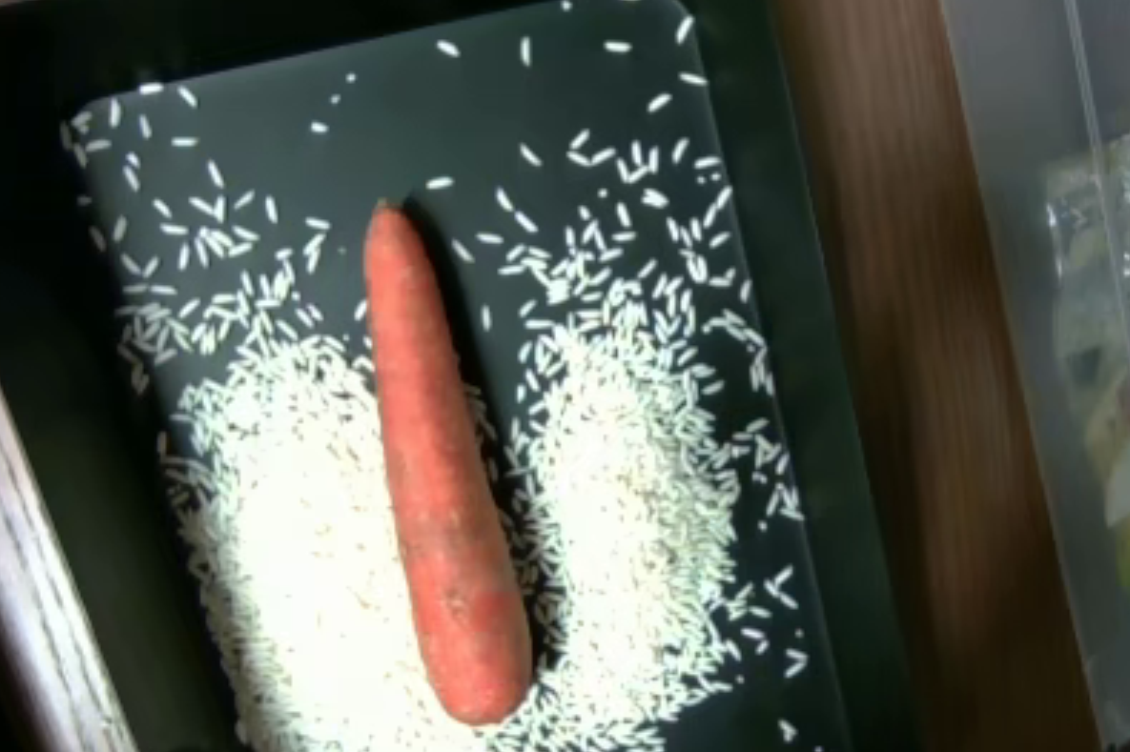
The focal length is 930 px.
In the real world, how wide is the carrot at pixel (450,536)? Answer: 2.4 centimeters
How far does the black tray at pixel (58,50) sit from the carrot at pixel (450,536)? Answer: 14.5 centimeters
Report the depth value at the carrot at pixel (450,536). Answer: 23.9 centimeters
What's the physical length of the carrot at pixel (450,536)? Answer: 13.7 centimeters
